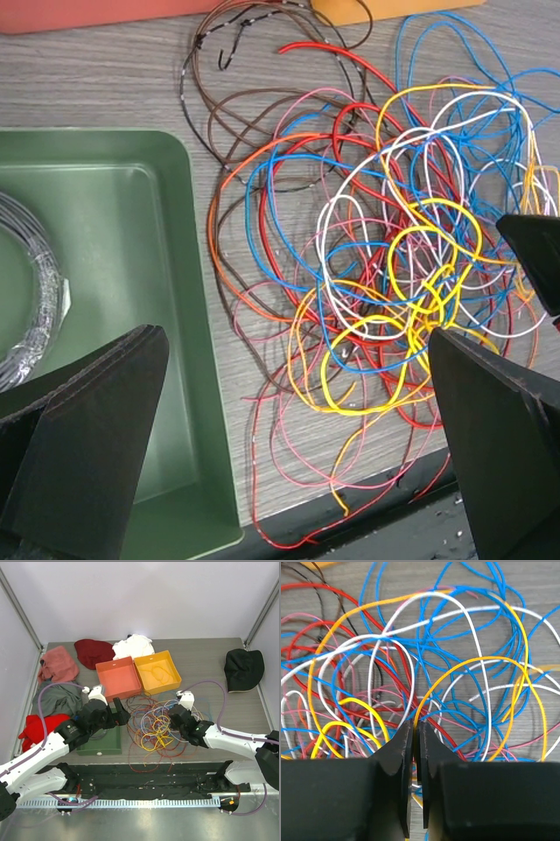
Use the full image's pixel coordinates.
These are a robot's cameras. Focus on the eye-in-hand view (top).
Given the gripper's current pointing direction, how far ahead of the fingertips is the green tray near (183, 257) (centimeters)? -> 8.0 cm
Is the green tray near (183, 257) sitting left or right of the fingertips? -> Left
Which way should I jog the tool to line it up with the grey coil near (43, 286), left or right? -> Left
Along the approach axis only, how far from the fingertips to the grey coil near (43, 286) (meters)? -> 0.060 m
